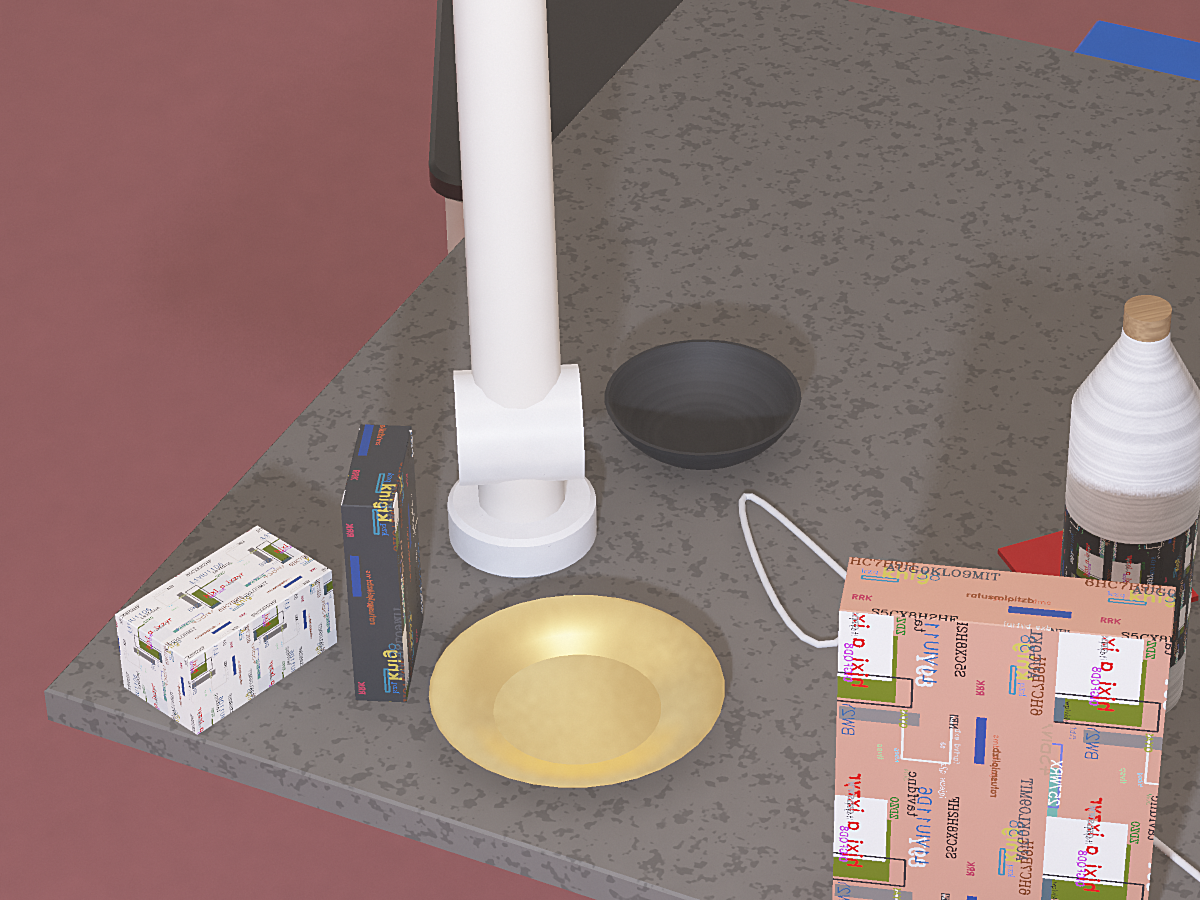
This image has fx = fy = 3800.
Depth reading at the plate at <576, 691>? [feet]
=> 8.5
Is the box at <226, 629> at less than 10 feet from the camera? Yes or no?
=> Yes
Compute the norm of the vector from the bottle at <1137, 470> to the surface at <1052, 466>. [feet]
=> 1.2
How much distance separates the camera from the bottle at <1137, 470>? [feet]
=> 8.0
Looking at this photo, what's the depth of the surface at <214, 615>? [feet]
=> 8.4
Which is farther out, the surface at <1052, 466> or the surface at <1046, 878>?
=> surface at <1052, 466>
